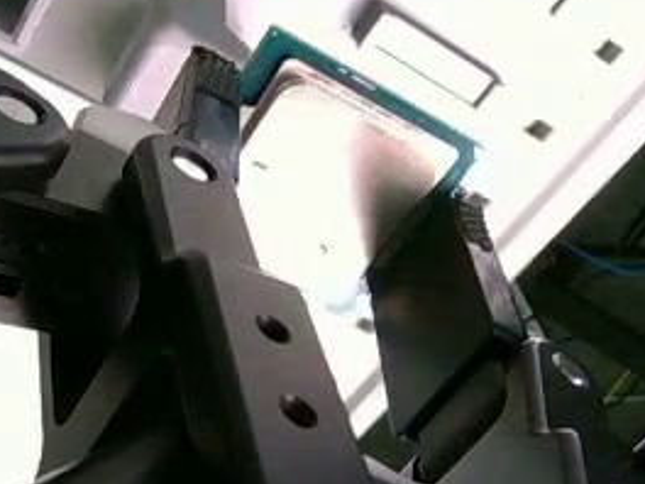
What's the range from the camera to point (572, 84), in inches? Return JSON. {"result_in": 15.8}
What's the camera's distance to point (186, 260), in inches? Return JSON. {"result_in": 3.7}
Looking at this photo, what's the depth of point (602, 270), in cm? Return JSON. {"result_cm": 149.3}
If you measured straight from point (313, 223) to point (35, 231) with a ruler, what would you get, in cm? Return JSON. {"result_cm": 5.9}
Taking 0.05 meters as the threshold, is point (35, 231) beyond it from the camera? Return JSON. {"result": true}
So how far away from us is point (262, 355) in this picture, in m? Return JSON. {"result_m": 0.086}
